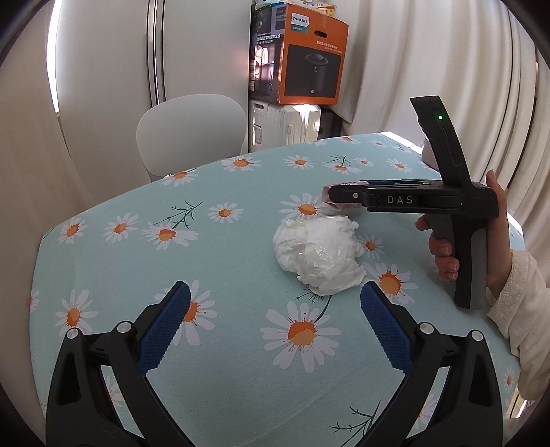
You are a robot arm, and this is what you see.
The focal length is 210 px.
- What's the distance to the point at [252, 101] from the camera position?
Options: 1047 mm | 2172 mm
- 1047 mm
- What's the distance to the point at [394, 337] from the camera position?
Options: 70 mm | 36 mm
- 70 mm
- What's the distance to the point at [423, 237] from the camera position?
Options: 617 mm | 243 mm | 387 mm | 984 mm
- 243 mm
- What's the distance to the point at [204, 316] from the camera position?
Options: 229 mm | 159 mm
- 159 mm
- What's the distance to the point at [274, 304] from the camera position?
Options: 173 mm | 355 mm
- 173 mm
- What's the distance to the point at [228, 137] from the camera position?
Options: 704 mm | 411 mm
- 704 mm
